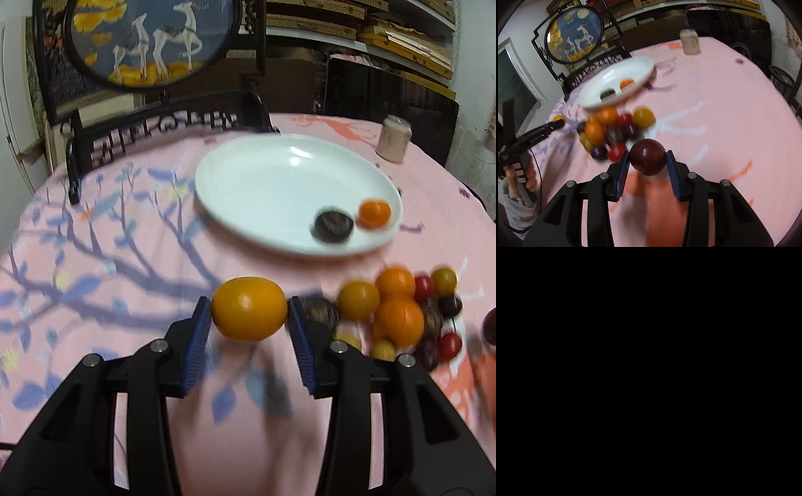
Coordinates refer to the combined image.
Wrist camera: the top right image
Prompt: Determine whether the dark red plum at (x=648, y=157) is wider than 6.8 centimeters.
Response: No

Prompt: What is the distance between the dark red plum at (x=648, y=157) and the plate at (x=631, y=68), measured point to point in cm?
Response: Looks like 35.9 centimeters.

